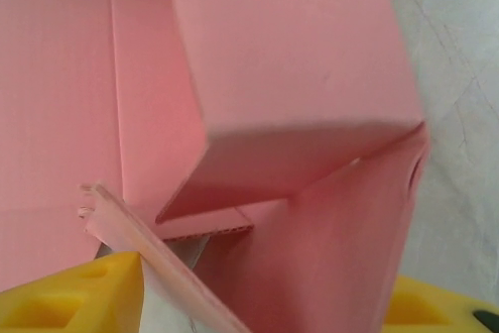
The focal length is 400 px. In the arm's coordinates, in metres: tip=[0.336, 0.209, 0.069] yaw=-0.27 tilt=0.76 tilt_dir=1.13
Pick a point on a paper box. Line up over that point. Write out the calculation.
Paper box: at (197, 56)
Going straight down, the gripper lands at: (200, 262)
Offset right in the picture ≈ -0.011 m
Offset up in the picture ≈ 0.032 m
Picture right, in the arm's axes = (cos(yaw), sin(yaw)) = (cos(-0.27), sin(-0.27)) = (0.964, -0.267)
Picture up, in the arm's axes = (-sin(yaw), cos(yaw)) = (0.267, 0.964)
Move = offset right * picture right + offset up * picture up = -0.011 * (0.964, -0.267) + 0.032 * (0.267, 0.964) = (-0.002, 0.034) m
Goal = tip + move = (0.336, 0.209) + (-0.002, 0.034) = (0.334, 0.243) m
Distance to move = sqrt((-0.002)^2 + 0.034^2) = 0.034 m
Lined up already (within 0.02 m)? 0.034 >= 0.02, so no
